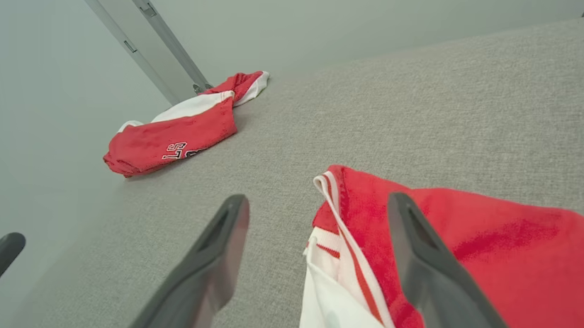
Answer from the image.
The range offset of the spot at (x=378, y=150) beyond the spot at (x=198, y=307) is 199 mm.
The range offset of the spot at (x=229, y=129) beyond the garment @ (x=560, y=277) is 268 mm.
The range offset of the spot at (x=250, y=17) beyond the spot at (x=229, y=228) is 691 mm.
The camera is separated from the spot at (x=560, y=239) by 155 mm.
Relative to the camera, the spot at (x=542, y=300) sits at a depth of 144 mm.
